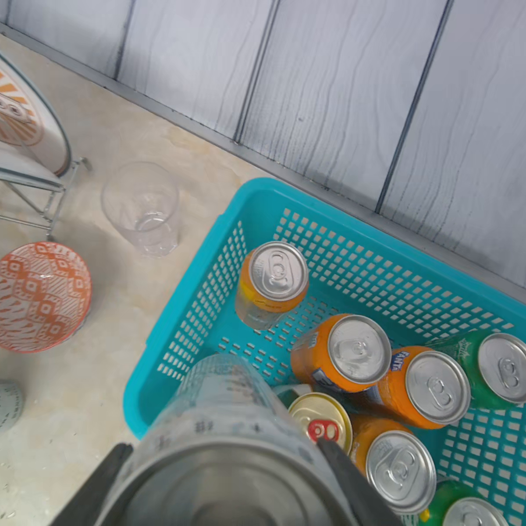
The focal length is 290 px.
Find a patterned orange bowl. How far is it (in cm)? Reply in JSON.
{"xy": [34, 302], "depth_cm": 34.8}
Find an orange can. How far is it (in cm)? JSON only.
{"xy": [341, 355], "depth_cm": 24.9}
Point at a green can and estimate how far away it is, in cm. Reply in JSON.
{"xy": [499, 362], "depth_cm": 25.4}
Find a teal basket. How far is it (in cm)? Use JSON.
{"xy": [508, 452], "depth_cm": 27.6}
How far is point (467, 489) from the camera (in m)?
0.234
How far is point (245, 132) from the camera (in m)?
0.441
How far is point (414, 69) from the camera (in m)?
0.274
